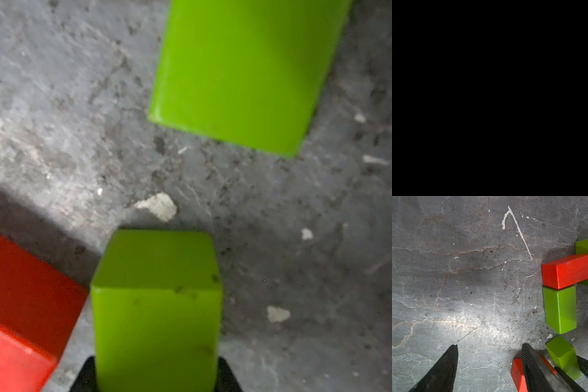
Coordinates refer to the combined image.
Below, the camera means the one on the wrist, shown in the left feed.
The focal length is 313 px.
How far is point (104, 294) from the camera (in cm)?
7.1
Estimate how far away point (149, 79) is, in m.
0.084
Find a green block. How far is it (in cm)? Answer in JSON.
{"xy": [155, 295], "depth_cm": 7.0}
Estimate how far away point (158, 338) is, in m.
0.073
